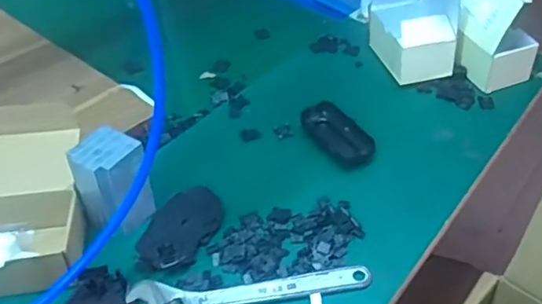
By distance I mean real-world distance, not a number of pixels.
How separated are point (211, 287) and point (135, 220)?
123 mm

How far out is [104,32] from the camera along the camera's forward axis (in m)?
1.402

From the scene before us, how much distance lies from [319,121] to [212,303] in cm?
28.3

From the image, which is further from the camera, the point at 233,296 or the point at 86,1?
the point at 86,1

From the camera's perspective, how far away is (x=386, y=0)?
2.919 ft

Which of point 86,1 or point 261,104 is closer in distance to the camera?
point 261,104

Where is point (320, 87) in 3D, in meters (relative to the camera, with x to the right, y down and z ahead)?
(0.072, -0.093, 0.828)

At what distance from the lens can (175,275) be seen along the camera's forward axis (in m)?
0.610

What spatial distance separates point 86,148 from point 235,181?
17.5cm

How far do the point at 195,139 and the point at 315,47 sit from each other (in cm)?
26.7

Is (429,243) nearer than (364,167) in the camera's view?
Yes

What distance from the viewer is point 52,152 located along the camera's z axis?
2.193 ft

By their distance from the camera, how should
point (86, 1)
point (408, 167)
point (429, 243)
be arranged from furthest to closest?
point (86, 1)
point (408, 167)
point (429, 243)

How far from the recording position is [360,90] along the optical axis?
815mm

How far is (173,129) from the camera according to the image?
0.795m

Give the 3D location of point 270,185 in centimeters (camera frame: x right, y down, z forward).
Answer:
(0.2, 4.0, 69.8)

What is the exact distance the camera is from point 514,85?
82.8cm

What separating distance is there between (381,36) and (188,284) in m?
0.466

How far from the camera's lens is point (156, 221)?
2.173 feet

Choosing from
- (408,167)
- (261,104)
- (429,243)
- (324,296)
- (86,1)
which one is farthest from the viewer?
(86,1)

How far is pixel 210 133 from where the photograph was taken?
772 mm

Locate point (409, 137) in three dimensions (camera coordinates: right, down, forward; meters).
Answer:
(0.184, -0.019, 0.748)

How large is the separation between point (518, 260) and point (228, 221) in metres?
0.474
